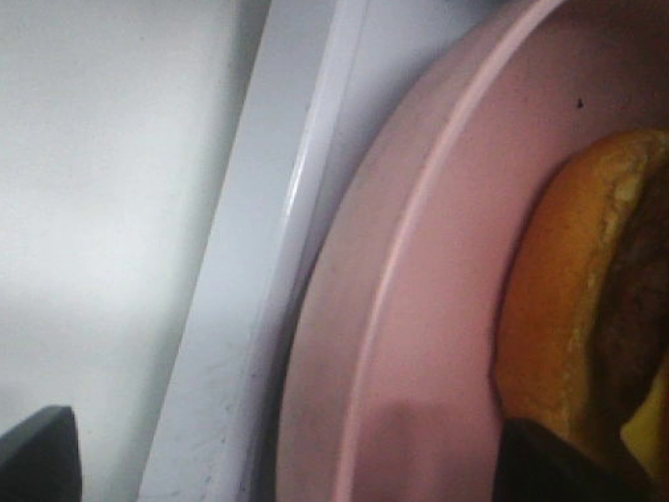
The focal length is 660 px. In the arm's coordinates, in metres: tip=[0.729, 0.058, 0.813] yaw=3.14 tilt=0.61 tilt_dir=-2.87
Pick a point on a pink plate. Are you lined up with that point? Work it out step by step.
Pink plate: at (390, 435)
Spot straight below the gripper: (149, 365)
Error right in the picture ≈ 0.038 m
Error up in the picture ≈ -0.010 m
Picture right, in the arm's axes = (cos(yaw), sin(yaw)) = (cos(3.14), sin(3.14)) = (-1.000, 0.002)
Picture up, in the arm's axes = (-sin(yaw), cos(yaw)) = (-0.002, -1.000)
Move = error right × picture right + error up × picture up = 0.038 × (-1.000, 0.002) + (-0.010) × (-0.002, -1.000) = (-0.038, 0.010) m
New position = tip + move = (0.729, 0.058) + (-0.038, 0.010) = (0.691, 0.068) m
Length of the move = √((-0.038)² + 0.010²) = 0.039 m
Lined up (within 0.02 m)? 0.039 ≥ 0.02, so no
